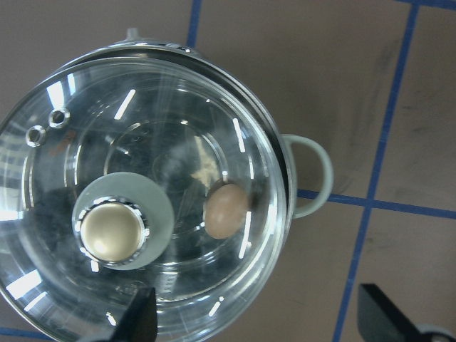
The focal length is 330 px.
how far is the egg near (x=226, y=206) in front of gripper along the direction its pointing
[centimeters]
15.4
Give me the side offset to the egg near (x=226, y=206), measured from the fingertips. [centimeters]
left: 1.5
